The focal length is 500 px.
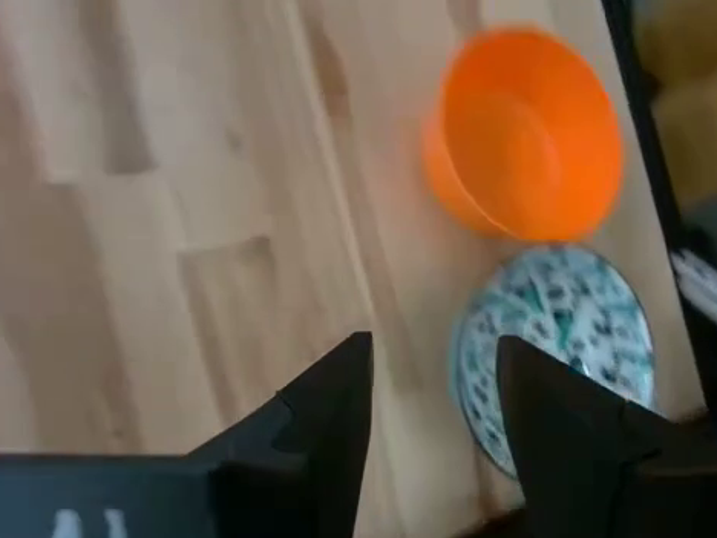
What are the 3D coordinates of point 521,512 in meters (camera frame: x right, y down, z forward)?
(0.096, 0.144, 0.282)

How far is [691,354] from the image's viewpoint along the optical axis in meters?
0.347

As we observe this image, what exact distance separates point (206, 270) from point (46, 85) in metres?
0.107

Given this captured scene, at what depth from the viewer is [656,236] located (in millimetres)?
353

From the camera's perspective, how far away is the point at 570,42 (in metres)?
0.346

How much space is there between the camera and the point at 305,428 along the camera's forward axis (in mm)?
65

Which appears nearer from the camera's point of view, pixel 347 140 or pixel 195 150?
pixel 195 150

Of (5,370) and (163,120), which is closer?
(5,370)

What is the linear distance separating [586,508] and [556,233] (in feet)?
0.796

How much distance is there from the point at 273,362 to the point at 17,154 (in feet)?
0.472

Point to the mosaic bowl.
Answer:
[558, 354]

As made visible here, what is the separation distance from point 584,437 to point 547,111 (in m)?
0.291

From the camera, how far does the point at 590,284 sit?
0.950ft

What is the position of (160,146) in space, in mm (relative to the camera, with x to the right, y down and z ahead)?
(-94, -59, 246)

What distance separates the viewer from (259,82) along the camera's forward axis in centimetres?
26.6

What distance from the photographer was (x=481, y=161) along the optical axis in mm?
303

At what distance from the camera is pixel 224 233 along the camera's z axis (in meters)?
0.250
